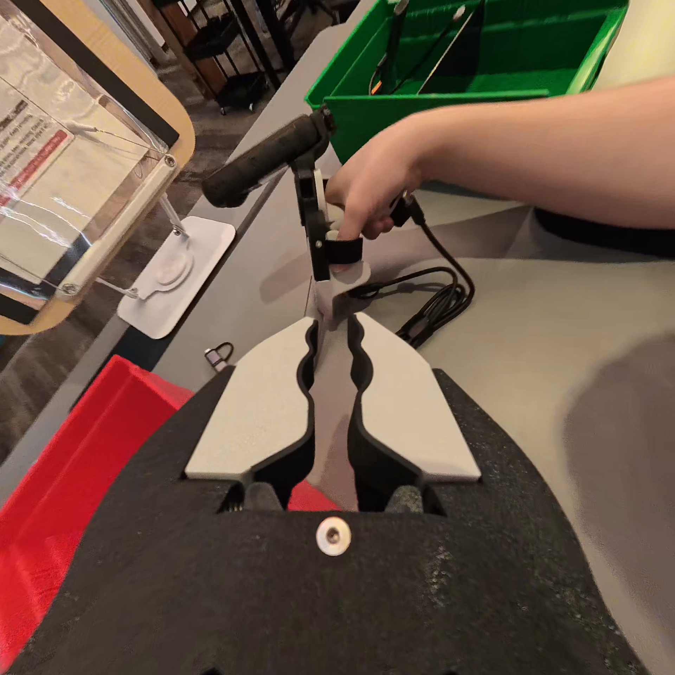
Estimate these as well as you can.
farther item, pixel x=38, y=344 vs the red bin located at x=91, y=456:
pixel x=38, y=344
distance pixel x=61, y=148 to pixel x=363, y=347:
414mm
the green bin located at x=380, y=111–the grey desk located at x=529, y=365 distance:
318mm
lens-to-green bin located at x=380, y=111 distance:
325mm
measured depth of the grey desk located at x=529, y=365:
254mm
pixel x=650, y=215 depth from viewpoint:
216mm
